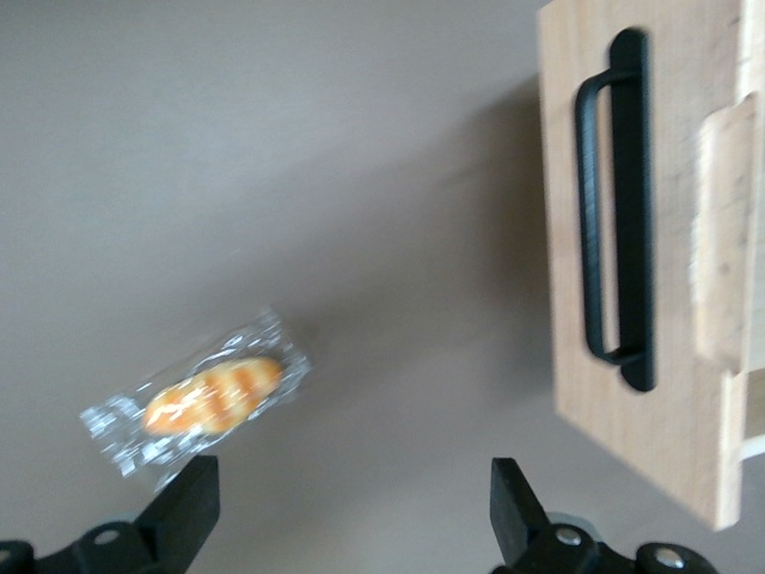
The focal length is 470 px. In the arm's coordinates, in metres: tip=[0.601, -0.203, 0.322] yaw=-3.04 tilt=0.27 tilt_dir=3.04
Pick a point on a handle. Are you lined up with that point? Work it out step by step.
Handle: at (625, 77)
Going straight down, the gripper lands at: (286, 277)
Gap right in the picture ≈ 0.170 m
Gap up in the picture ≈ 0.145 m
Picture right, in the arm's axes = (cos(yaw), sin(yaw)) = (cos(-3.04), sin(-3.04)) = (-0.995, -0.101)
Picture up, in the arm's axes = (-sin(yaw), cos(yaw)) = (0.101, -0.995)
Move = gap right × picture right + gap up × picture up = 0.170 × (-0.995, -0.101) + 0.145 × (0.101, -0.995) = (-0.155, -0.161) m
Target = tip + move = (0.601, -0.203) + (-0.155, -0.161) = (0.446, -0.364) m
Length of the move = √((-0.155)² + (-0.161)²) = 0.223 m
Lined up (within 0.02 m)? 0.223 ≥ 0.02, so no
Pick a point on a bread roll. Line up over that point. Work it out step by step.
Bread roll: at (221, 395)
Going straight down, the gripper lands at: (286, 277)
Gap right in the picture ≈ -0.070 m
Gap up in the picture ≈ -0.108 m
Picture right, in the arm's axes = (cos(yaw), sin(yaw)) = (cos(-3.04), sin(-3.04)) = (-0.995, -0.101)
Picture up, in the arm's axes = (-sin(yaw), cos(yaw)) = (0.101, -0.995)
Move = gap right × picture right + gap up × picture up = -0.070 × (-0.995, -0.101) + (-0.108) × (0.101, -0.995) = (0.059, 0.115) m
Target = tip + move = (0.601, -0.203) + (0.059, 0.115) = (0.660, -0.088) m
Length of the move = √(0.059² + 0.115²) = 0.129 m
Already lined up (within 0.02 m)? 0.129 ≥ 0.02, so no
